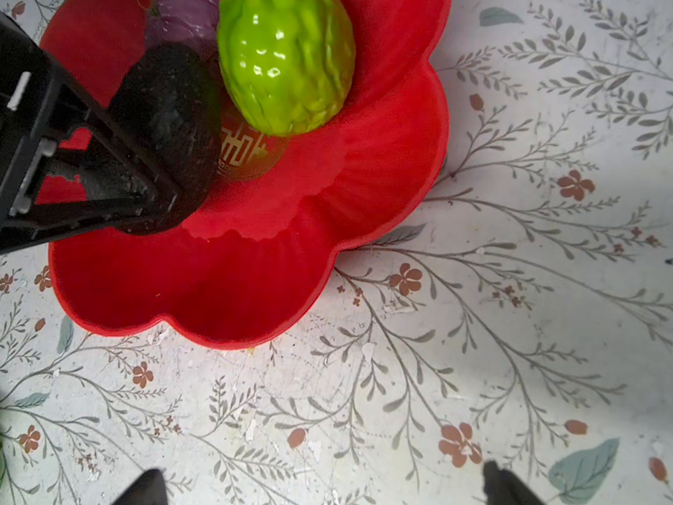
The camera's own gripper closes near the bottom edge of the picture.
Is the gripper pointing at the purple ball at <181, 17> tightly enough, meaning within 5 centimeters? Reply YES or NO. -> NO.
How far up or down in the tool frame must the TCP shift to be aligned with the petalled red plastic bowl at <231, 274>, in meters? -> It's 0.025 meters down.
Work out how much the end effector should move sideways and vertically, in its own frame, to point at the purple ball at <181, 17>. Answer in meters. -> It's 0.076 meters left and 0.092 meters up.
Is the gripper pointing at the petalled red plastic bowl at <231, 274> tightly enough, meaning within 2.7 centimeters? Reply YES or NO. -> NO.
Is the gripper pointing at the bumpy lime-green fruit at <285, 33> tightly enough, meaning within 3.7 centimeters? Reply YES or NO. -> NO.
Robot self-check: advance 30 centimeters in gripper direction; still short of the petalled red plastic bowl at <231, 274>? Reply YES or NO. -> NO.
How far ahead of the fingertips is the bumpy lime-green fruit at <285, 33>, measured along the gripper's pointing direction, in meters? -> 0.144 meters more.
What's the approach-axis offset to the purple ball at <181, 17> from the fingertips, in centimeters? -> Looks like 19.5 centimeters.
